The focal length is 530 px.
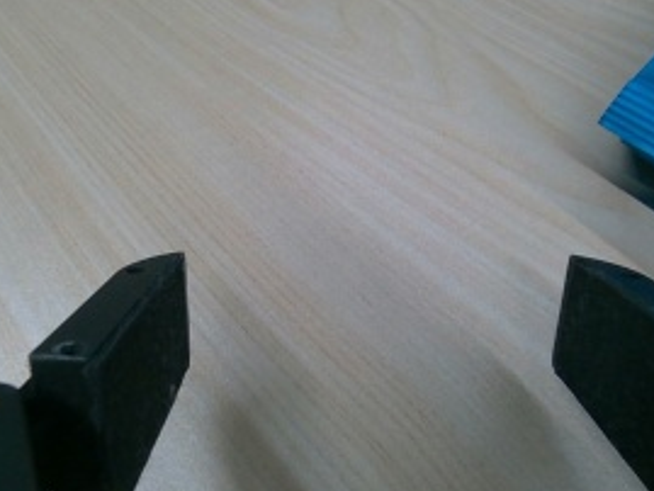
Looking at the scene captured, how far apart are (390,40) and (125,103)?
0.283 ft

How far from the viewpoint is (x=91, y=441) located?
0.207ft

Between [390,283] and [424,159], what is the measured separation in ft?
0.130

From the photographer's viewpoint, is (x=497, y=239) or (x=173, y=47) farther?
(x=173, y=47)

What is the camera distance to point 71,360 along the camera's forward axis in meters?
0.060

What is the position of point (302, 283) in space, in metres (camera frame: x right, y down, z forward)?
(-0.006, 0.009, 0.126)

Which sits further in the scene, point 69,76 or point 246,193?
point 69,76

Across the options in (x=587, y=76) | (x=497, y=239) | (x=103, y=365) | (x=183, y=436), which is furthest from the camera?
(x=587, y=76)

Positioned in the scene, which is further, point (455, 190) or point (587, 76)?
point (587, 76)

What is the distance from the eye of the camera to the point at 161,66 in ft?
0.557

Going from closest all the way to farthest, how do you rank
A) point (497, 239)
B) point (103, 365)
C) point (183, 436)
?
point (103, 365) < point (183, 436) < point (497, 239)

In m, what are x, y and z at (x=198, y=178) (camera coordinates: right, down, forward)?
(-0.035, -0.018, 0.144)

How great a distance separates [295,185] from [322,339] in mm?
44

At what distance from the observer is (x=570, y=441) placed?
10.5 cm

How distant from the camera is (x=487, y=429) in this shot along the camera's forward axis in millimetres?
107

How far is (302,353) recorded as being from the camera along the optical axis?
0.117 metres

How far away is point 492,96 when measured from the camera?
0.156 metres

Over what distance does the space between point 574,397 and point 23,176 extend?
0.498 ft

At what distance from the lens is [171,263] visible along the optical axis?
3.46 inches

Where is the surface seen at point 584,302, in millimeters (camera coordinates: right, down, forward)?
(42, 9, 87)

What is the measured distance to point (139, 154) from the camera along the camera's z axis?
15.0 cm

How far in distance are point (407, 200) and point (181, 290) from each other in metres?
0.069

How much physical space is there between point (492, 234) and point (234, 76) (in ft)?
0.305
